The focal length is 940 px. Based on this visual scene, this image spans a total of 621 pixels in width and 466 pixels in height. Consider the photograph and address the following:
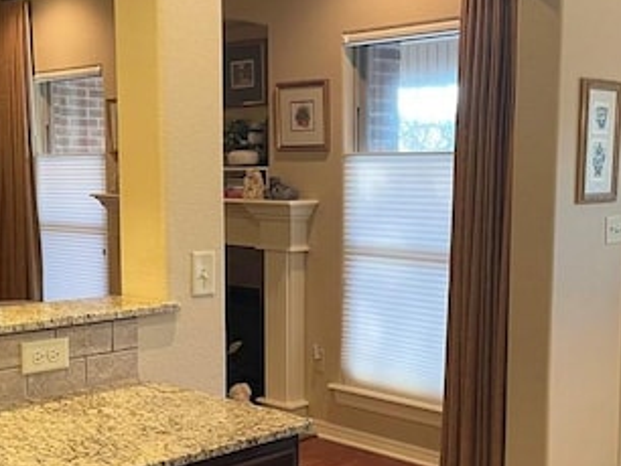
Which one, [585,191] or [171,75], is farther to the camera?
[585,191]

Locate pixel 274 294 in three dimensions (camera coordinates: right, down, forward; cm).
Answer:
(-19, 34, 508)

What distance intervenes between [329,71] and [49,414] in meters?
3.08

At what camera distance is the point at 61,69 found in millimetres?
6521

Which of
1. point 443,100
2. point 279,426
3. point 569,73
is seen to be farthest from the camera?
point 443,100

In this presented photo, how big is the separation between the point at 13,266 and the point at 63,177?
793 millimetres

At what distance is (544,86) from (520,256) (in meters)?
0.69

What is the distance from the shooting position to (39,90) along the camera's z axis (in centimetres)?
677

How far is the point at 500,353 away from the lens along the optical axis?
3935mm

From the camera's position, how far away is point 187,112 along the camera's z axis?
243 cm

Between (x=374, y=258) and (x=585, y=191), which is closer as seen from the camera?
(x=585, y=191)

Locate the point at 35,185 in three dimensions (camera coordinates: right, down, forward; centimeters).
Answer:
(-196, -33, 677)

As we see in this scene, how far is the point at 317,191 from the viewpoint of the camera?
16.2 ft

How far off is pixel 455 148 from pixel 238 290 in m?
1.87

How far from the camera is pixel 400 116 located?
4.61m

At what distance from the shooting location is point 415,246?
453 cm

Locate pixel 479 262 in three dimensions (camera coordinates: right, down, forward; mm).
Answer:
(735, 129, 4032)

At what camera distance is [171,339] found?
2.43 m

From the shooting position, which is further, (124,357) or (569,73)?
(569,73)

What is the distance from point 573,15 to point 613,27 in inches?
12.0

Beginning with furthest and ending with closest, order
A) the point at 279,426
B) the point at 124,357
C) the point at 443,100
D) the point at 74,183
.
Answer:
the point at 74,183
the point at 443,100
the point at 124,357
the point at 279,426

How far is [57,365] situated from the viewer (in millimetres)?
2203

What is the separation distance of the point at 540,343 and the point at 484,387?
41 centimetres
